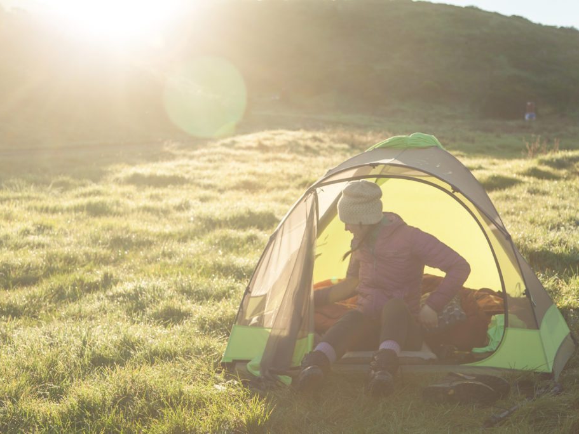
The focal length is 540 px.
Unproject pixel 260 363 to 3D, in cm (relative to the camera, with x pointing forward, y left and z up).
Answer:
(412, 22, -112)

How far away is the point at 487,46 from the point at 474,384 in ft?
251

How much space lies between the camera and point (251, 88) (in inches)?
2396

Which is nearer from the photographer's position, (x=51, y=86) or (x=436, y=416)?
(x=436, y=416)

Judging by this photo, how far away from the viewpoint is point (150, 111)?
3134 centimetres

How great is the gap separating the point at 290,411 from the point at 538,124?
1490 inches

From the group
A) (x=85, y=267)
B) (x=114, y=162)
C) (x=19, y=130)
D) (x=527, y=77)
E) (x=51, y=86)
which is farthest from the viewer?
(x=527, y=77)

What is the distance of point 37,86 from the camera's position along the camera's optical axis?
2929 centimetres

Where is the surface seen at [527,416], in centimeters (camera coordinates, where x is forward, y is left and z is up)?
(350, -155, -130)

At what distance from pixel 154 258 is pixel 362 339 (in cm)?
378

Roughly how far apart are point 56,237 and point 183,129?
22.4m

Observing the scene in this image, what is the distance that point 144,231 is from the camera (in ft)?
27.7

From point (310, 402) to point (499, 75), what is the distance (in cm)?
6470

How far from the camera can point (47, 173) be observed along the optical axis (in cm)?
1352

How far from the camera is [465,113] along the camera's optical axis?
50.9 metres

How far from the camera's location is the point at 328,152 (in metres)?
18.8

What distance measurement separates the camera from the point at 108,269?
21.8 feet

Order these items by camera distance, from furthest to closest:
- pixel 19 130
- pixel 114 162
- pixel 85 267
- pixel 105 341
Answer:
pixel 19 130 > pixel 114 162 > pixel 85 267 > pixel 105 341

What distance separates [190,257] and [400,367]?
375 centimetres

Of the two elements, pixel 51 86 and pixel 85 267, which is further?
pixel 51 86

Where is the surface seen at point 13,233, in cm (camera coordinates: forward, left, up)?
(785, 401, -24)

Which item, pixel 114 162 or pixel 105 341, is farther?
pixel 114 162

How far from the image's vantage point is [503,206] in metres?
8.96
